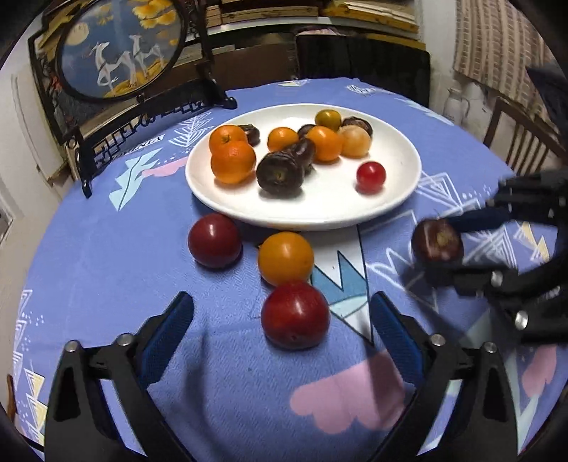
### Estimate the camera's range to the white plate. (Unit: centimeters) Roughly is fine. Return JSON.
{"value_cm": 19}

### Test: the dark red fruit @ (294, 315) width greater than 2 centimetres? Return JSON.
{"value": true}

### I want to know how far the dark red fruit @ (294, 315) is from the camera. (Unit: centimeters) Roughly is fine. Return JSON.
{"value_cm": 10}

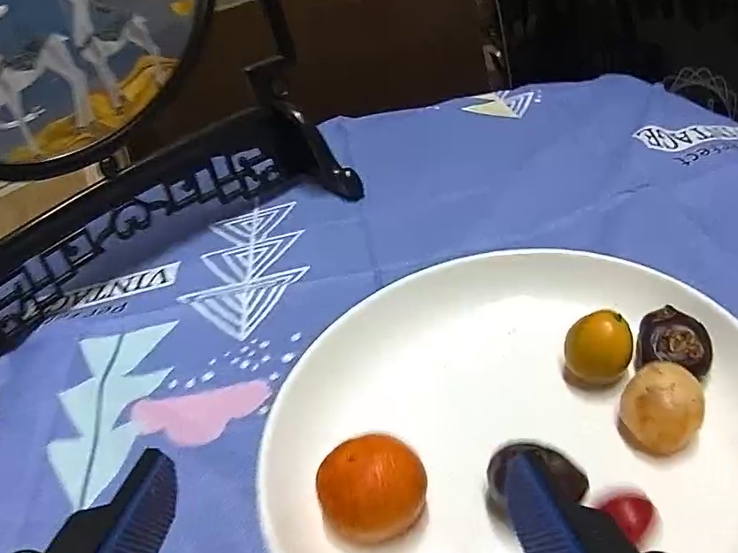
### Estimate the camera's range to the orange fruit @ (370, 481). (Unit: centimeters) Roughly is fine. Return JSON.
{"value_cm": 21}

### Test: the orange fruit @ (370, 481) width greater than 1.9 centimetres? Return JSON.
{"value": true}

### I want to know how far the white plate is from the camera. (Unit: centimeters) Roughly is fine. Return JSON.
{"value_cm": 30}

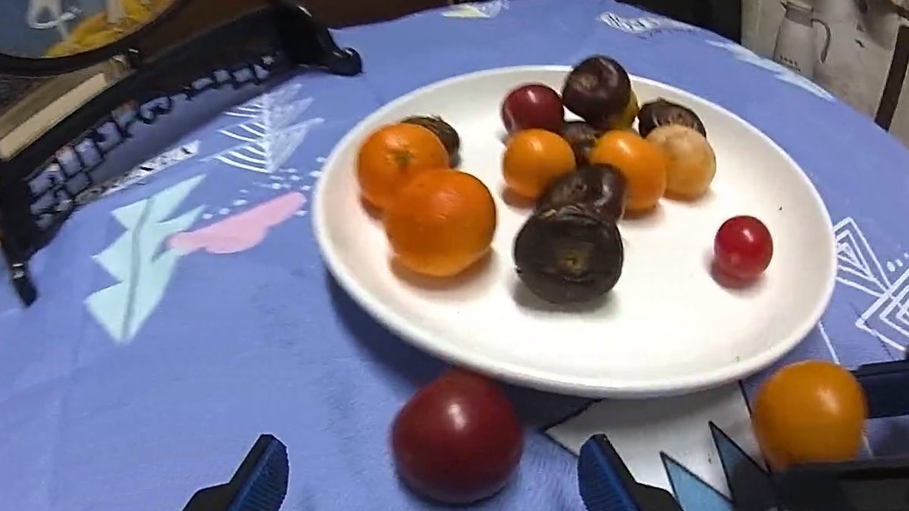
### Estimate the camera's range to the white plate. (Unit: centimeters) Roughly is fine. Return JSON.
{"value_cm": 17}

### I want to know how far the dark red fruit @ (457, 439) is from the camera. (Unit: centimeters) Roughly is fine. Return JSON.
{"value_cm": 13}

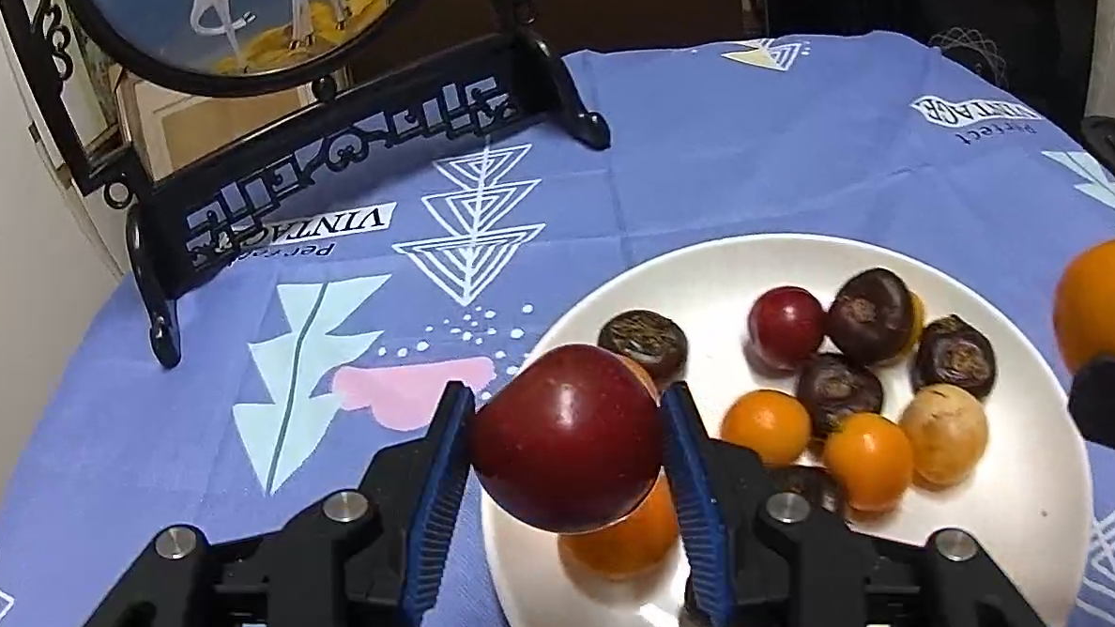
### Estimate the camera's range to the black carved stand @ (189, 221). (Unit: centimeters) Roughly is fine. Return JSON.
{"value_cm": 37}

### I want to know how far the orange @ (768, 420) is from the camera. (Unit: centimeters) Roughly is fine. Return JSON.
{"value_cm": 20}

